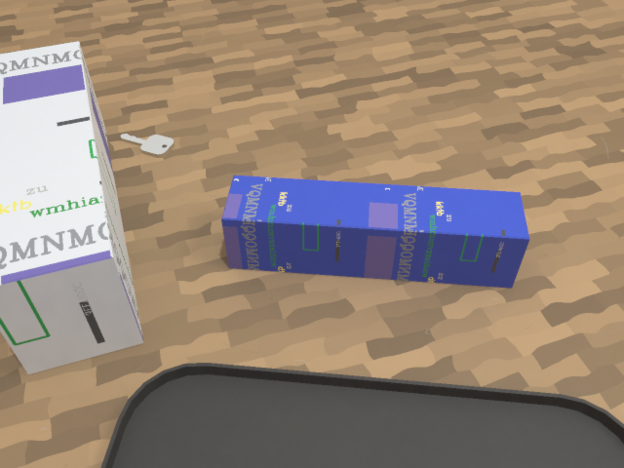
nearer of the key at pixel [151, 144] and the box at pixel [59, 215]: The box
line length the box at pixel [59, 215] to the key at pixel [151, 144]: 0.17 metres
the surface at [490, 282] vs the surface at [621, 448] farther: The surface at [490, 282]
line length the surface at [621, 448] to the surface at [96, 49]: 0.53 metres
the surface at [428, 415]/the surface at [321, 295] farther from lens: The surface at [321, 295]
